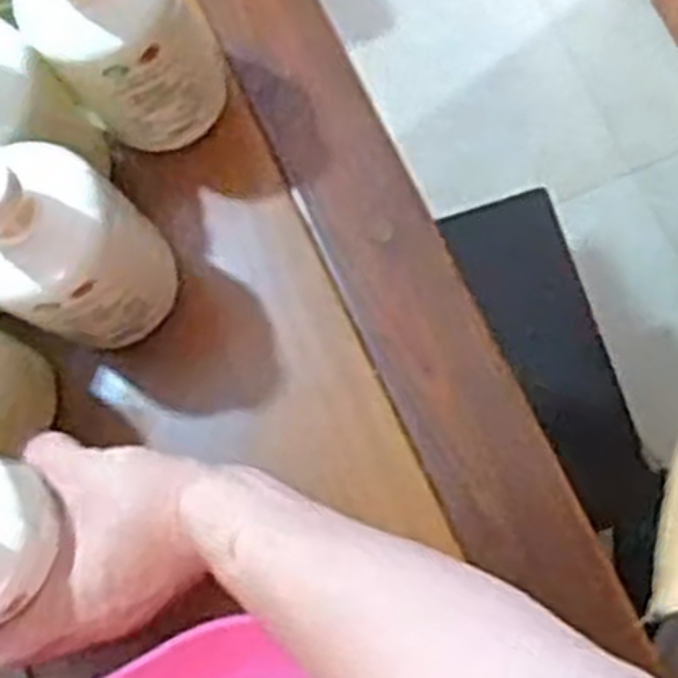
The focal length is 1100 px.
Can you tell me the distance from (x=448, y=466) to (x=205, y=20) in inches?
12.78

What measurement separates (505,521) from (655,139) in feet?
3.141

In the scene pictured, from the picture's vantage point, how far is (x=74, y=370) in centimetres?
69.1

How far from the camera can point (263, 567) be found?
46.9 cm

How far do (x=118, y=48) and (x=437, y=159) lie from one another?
936 millimetres

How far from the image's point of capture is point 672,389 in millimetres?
1360

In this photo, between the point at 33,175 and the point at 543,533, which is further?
the point at 543,533

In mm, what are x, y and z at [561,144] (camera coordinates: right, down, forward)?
(305, -267, 1466)

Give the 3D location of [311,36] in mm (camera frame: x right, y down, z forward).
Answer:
(-18, -200, 717)

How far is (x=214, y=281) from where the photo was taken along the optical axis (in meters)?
0.679

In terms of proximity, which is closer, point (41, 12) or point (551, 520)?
point (41, 12)

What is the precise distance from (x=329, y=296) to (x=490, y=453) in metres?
0.135

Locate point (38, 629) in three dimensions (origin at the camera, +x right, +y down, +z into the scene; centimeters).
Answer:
(-13.7, 13.4, 54.3)

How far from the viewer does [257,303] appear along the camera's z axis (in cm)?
67.3

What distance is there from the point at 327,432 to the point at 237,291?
10.2 cm

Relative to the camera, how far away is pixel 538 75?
1.505 m

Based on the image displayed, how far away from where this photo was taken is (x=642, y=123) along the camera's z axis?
1457mm

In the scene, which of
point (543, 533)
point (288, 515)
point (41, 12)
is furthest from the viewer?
point (543, 533)

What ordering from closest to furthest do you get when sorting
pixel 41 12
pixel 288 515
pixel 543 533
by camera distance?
1. pixel 288 515
2. pixel 41 12
3. pixel 543 533

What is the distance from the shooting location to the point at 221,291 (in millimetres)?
678

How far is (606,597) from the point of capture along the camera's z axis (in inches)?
24.37

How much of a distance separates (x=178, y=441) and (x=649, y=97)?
104.5cm
